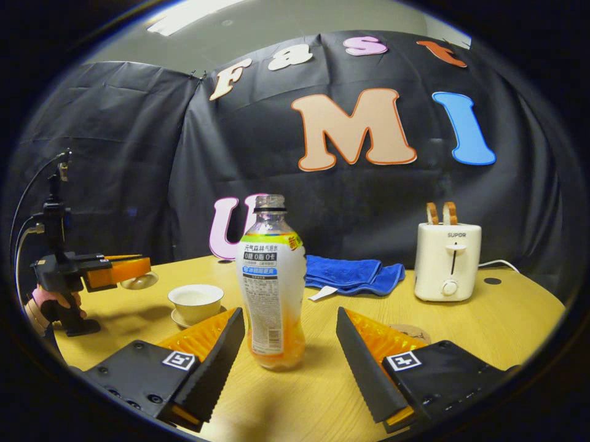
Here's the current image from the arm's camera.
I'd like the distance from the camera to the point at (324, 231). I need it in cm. Roughly 65.5 centimetres
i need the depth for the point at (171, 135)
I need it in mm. Roughly 820 millimetres
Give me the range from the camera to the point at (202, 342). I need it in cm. Roughly 8.3 centimetres
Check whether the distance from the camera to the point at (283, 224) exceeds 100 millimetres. Yep
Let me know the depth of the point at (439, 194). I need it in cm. Roughly 46.2 centimetres
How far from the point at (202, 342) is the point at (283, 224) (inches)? Roughly 4.7 inches
